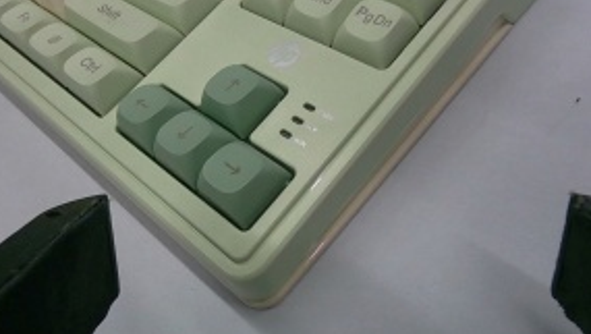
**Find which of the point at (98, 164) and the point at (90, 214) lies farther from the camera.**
Between the point at (98, 164) and the point at (90, 214), the one lying at greater depth is the point at (98, 164).

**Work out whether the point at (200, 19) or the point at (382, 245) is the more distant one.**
Depth comparison of the point at (200, 19) and the point at (382, 245): the farther is the point at (200, 19).

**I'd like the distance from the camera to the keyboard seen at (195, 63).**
The distance between the camera and the keyboard seen at (195, 63) comes out to 14 cm.

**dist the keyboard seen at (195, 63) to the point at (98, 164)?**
The distance from the keyboard seen at (195, 63) to the point at (98, 164) is 4 cm.

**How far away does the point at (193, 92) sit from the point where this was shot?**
The image puts the point at (193, 92) at a depth of 13 cm.

